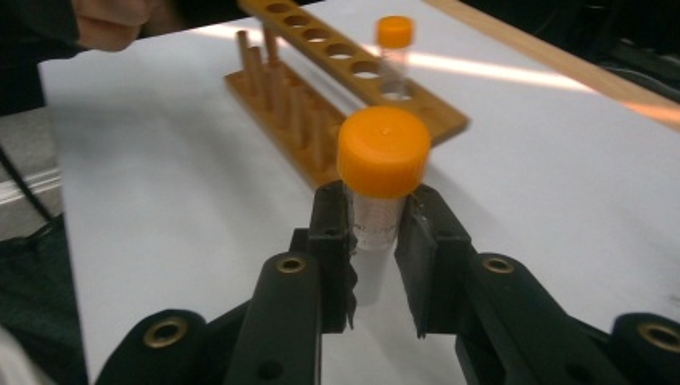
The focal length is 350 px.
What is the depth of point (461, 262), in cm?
7.4
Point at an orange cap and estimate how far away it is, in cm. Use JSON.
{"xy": [384, 140], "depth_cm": 6.3}
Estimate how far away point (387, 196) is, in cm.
6.9
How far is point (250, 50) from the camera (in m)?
0.28
